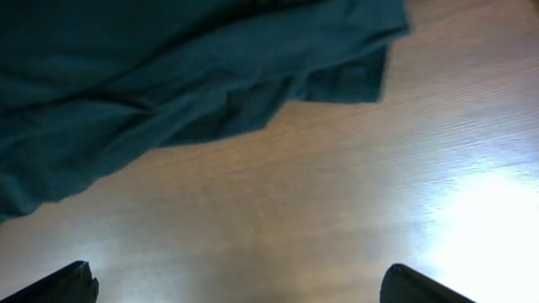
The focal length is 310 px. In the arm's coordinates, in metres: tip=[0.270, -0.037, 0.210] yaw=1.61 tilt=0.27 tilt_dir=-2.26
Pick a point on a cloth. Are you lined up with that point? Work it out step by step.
Cloth: at (85, 79)
Spot straight below the gripper: (285, 146)
Error right in the picture ≈ -0.211 m
Error up in the picture ≈ 0.064 m
Picture right, in the arm's axes = (cos(yaw), sin(yaw)) = (cos(1.61), sin(1.61)) = (-0.039, 0.999)
Picture up, in the arm's axes = (-sin(yaw), cos(yaw)) = (-0.999, -0.039)
Move = error right × picture right + error up × picture up = -0.211 × (-0.039, 0.999) + 0.064 × (-0.999, -0.039) = (-0.056, -0.213) m
Goal = tip + move = (0.270, -0.037) + (-0.056, -0.213) = (0.214, -0.250) m
Distance to move = √((-0.056)² + (-0.213)²) = 0.220 m
Lined up (within 0.02 m)? 0.220 ≥ 0.02, so no
